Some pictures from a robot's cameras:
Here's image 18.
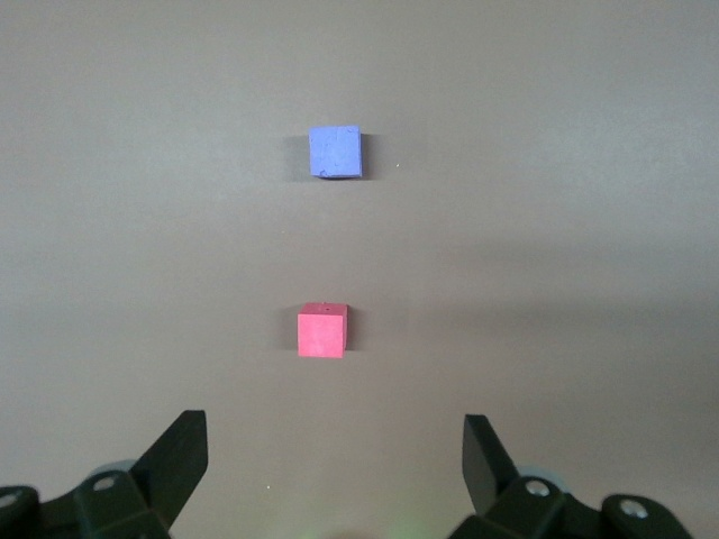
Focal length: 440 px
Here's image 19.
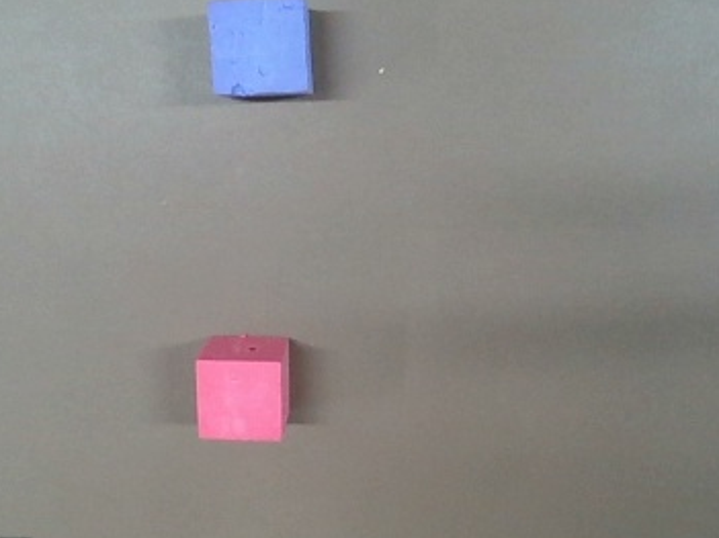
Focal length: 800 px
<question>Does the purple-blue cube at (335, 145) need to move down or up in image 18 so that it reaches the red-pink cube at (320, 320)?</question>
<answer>Down</answer>
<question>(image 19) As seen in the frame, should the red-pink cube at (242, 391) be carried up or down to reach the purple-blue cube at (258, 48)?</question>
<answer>Up</answer>
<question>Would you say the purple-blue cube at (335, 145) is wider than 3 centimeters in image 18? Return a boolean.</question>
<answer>True</answer>
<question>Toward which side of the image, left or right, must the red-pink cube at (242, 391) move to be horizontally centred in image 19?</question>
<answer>Right</answer>
